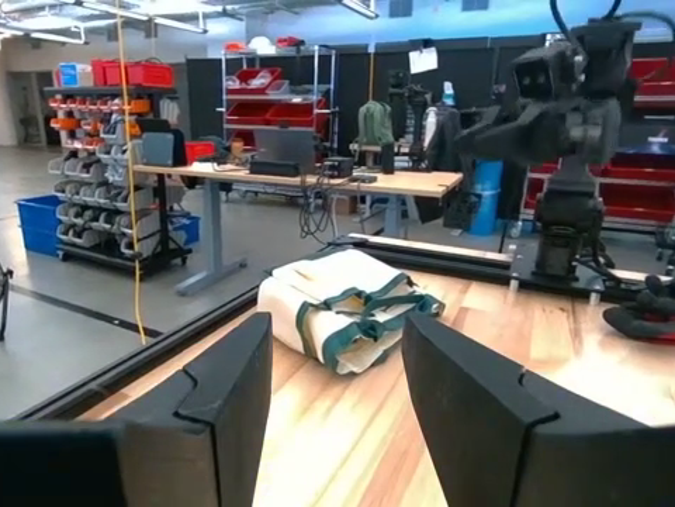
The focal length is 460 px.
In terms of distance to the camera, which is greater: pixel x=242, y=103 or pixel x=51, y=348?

Pixel x=242, y=103.

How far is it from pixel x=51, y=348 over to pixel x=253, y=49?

3.52 m.

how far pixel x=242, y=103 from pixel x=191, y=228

1.67 m.

